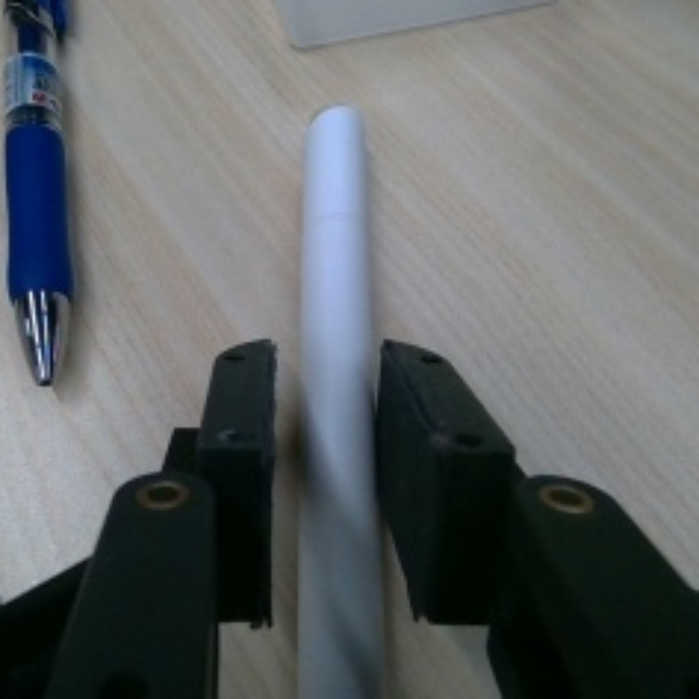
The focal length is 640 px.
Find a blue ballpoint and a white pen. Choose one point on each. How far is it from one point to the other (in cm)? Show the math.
Blue ballpoint: pixel (39, 181), depth ~ 12.6 cm
White pen: pixel (334, 302), depth ~ 11.5 cm
Gap across the image ~ 6.2 cm
Depth gap = 12.6 - 11.5 = 1.1 cm
Straight-line distance = sqrt(gap across the image**2 + depth gap**2) = sqrt(6.2**2 + 1.1**2) = 6.3 cm
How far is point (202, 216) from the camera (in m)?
0.133
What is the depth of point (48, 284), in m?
0.118
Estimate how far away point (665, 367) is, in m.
0.119
